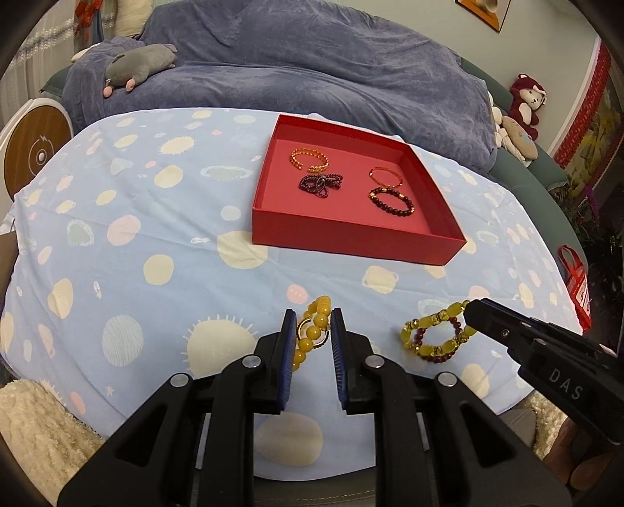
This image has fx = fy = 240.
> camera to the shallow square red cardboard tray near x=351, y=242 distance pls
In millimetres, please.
237 millimetres
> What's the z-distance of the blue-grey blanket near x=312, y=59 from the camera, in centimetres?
93.1 centimetres
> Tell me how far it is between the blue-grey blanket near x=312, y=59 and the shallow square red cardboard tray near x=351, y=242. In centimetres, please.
120.1 centimetres
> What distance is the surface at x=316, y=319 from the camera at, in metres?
0.118 metres
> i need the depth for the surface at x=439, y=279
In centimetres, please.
26.4 centimetres
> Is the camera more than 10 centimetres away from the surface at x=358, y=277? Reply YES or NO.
YES
